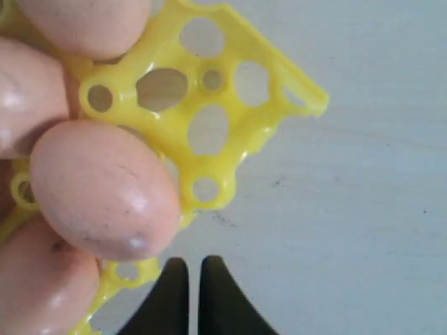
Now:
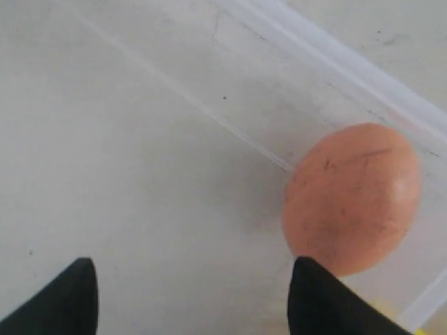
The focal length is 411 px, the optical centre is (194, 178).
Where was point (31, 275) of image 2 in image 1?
out of view
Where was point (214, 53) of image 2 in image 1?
out of view
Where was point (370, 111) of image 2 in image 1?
out of view
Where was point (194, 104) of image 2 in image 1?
out of view
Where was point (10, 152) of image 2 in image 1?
out of view
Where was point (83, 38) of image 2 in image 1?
out of view
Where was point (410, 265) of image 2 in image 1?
out of view
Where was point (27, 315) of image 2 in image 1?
on the gripper
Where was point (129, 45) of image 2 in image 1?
out of view
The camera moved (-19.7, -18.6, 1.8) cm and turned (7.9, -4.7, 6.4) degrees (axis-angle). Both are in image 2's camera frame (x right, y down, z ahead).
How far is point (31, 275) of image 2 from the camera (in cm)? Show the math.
Same point in image 1: out of view, so can't triangulate
Depth ≈ 22.1 cm
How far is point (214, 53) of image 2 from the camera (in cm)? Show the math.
Same point in image 1: out of view, so can't triangulate
Depth ≈ 17.8 cm
